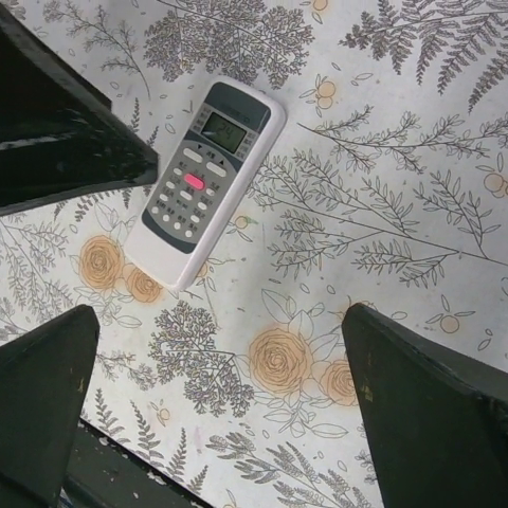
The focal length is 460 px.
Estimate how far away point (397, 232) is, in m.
0.253
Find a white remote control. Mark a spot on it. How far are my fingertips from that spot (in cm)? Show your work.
Where the fingertips would meet: pixel (219, 315), depth ≈ 14.9 cm
White remote control: pixel (238, 124), depth ≈ 27.3 cm
Forward = object depth - fingertip depth = 27.3 - 14.9 = 12.4 cm
Right of the fingertips ≈ 1.1 cm
Down from the fingertips ≈ -9.9 cm
Distance = √(forward² + right² + down²) = √(12.4² + 1.1² + (-9.9)²) = 15.9 cm
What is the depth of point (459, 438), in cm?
7.7
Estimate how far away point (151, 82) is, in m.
0.318
